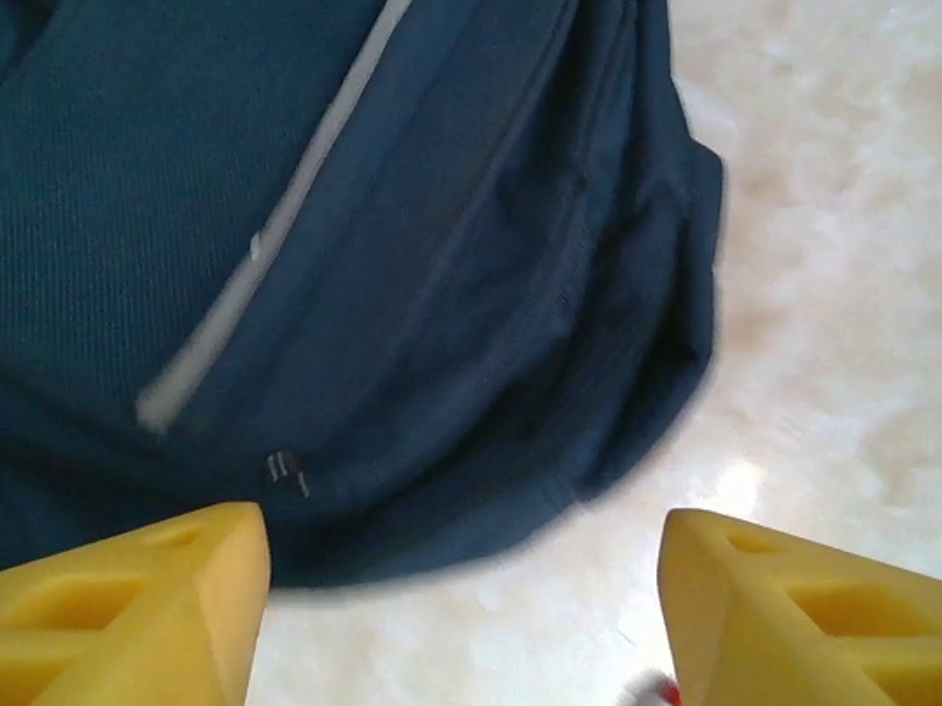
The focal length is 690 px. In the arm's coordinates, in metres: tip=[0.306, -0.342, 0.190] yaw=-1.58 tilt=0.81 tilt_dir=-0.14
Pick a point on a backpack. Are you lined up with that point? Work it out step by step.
Backpack: at (316, 190)
Spot straight below the gripper: (405, 541)
Gap right in the image ~ -0.032 m
Gap up in the image ~ 0.101 m
Image right, in the arm's axes = (cos(yaw), sin(yaw)) = (cos(-1.58), sin(-1.58)) = (-0.009, -1.000)
Image up, in the arm's axes = (-sin(yaw), cos(yaw)) = (1.000, -0.009)
Move = gap right * image right + gap up * image up = -0.032 * (-0.009, -1.000) + 0.101 * (1.000, -0.009) = (0.101, 0.031) m
Goal = tip + move = (0.306, -0.342) + (0.101, 0.031) = (0.407, -0.311) m
Length of the move = sqrt(0.101**2 + 0.031**2) = 0.106 m
Lined up (within 0.02 m)? 0.106 >= 0.02, so no
